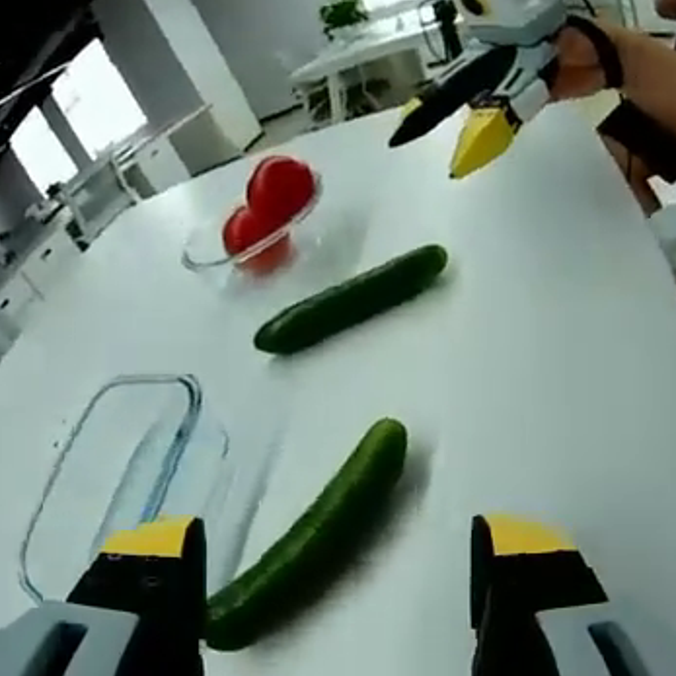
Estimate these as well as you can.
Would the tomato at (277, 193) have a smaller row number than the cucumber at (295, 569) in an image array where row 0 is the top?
Yes
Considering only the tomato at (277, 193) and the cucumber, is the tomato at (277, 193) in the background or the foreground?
The background
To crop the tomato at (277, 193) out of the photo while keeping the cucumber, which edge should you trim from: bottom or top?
Top
